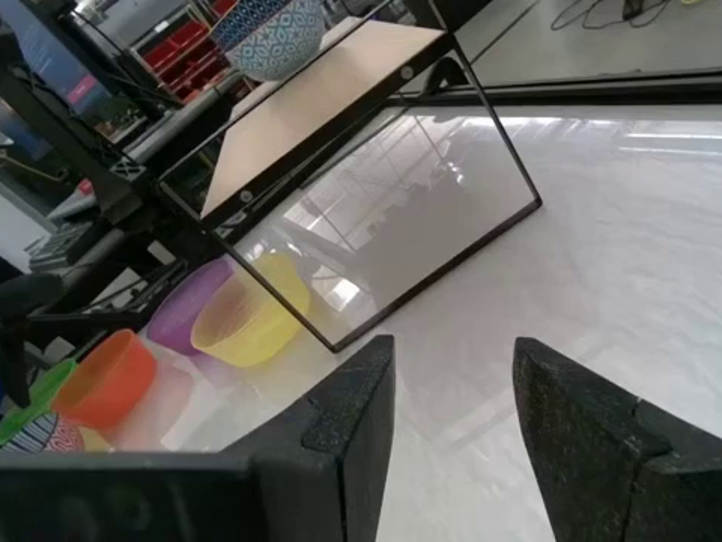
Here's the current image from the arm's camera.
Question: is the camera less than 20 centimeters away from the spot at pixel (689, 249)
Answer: no

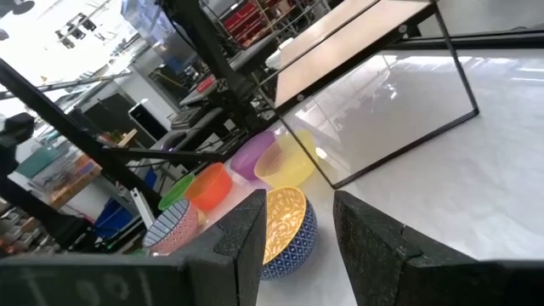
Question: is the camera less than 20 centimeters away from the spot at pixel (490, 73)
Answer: no

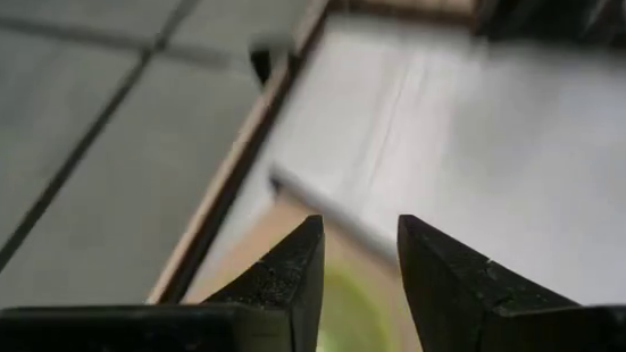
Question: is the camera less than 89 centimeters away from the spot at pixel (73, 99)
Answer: no

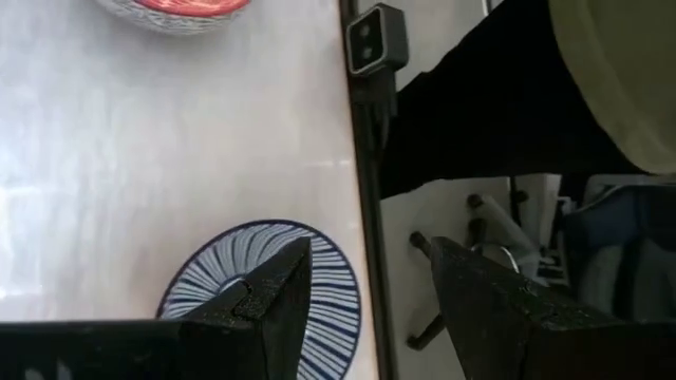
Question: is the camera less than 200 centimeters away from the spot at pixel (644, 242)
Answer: yes

